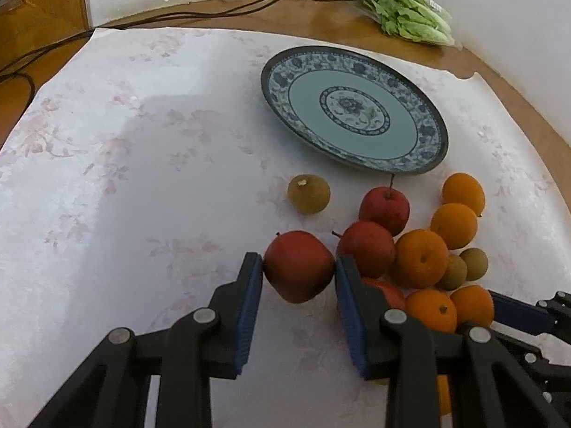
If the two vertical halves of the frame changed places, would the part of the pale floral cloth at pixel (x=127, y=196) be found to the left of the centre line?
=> No.
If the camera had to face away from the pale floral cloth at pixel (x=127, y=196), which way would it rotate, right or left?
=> Right.
